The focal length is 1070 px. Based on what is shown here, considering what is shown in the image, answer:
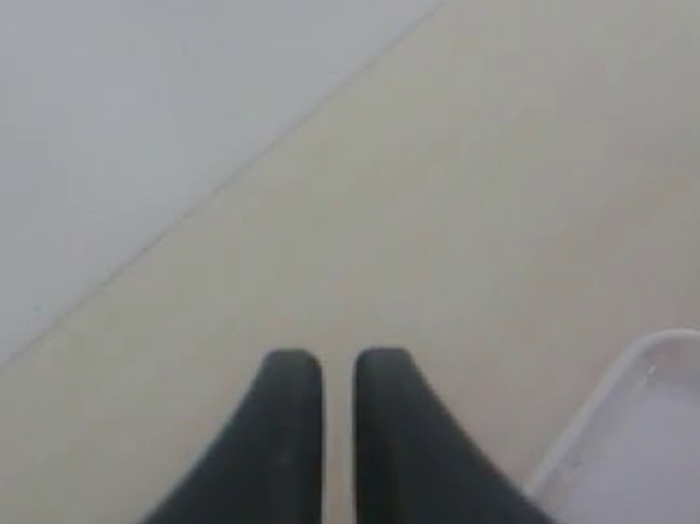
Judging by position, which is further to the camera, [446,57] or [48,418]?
[446,57]

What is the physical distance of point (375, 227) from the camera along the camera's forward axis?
0.61 m

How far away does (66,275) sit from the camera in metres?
0.61

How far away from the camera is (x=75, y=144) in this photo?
0.58 meters

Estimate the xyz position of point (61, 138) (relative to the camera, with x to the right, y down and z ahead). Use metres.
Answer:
(-0.154, -0.066, 0.569)

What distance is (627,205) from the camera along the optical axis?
582mm

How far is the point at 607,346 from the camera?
1.697ft

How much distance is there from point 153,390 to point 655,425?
0.25 m

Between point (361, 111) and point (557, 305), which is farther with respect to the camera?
point (361, 111)

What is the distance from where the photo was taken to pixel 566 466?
1.576 feet

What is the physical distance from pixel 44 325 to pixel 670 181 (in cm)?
35.8

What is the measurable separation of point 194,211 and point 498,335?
224 mm

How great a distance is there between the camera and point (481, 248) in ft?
1.91

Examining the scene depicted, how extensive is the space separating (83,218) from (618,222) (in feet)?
0.96

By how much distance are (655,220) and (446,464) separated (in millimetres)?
499

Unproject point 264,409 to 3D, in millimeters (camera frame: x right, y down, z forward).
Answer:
(-9, 15, 111)

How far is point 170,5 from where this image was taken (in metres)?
0.59

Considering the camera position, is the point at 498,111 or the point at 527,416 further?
the point at 498,111

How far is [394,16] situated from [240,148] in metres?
0.16

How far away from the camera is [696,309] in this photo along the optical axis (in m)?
0.52

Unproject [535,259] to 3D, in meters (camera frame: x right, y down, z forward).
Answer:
(0.098, -0.001, 0.567)
